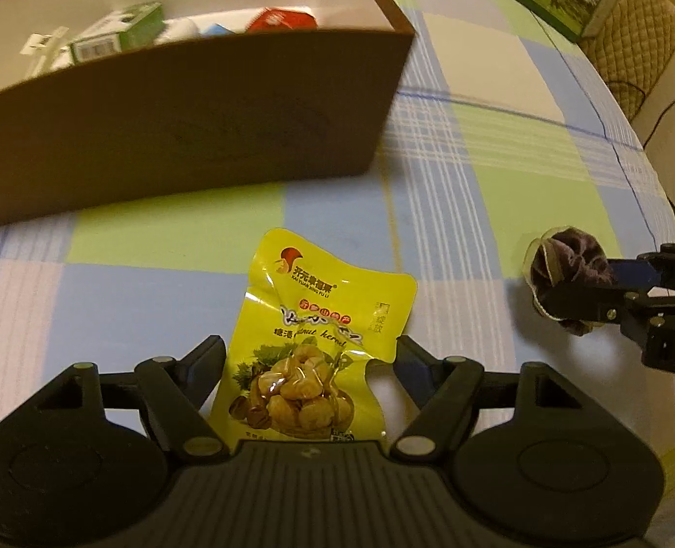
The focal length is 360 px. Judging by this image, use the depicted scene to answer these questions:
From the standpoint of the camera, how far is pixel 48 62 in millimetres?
219

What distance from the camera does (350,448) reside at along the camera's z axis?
63mm

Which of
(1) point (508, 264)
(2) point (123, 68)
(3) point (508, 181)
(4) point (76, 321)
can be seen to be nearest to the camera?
(2) point (123, 68)

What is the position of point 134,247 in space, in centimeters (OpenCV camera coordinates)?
(-12.7, -1.6, 20.3)

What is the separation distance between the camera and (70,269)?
0.189 m

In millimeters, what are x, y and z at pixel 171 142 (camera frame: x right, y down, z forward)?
(-89, -71, 173)

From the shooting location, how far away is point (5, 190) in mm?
159

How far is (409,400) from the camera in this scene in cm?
18.9

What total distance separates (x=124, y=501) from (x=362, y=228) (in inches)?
8.06

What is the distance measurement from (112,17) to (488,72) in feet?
1.273

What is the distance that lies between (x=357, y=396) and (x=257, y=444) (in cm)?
8.4

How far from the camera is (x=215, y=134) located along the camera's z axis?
0.178 meters

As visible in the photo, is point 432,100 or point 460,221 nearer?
point 460,221

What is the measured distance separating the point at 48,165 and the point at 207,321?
136 millimetres

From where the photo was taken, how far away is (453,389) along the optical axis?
87 millimetres

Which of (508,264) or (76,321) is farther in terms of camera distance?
(508,264)

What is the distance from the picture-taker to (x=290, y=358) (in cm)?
14.2

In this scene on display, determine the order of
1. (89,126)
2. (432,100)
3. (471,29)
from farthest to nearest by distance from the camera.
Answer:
1. (471,29)
2. (432,100)
3. (89,126)

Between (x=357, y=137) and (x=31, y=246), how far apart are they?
236mm

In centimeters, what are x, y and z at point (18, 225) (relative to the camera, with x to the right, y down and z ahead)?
(-23.7, -3.3, 19.2)

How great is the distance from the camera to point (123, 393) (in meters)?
0.085

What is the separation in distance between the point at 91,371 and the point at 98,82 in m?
0.127

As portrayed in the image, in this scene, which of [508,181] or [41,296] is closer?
[41,296]
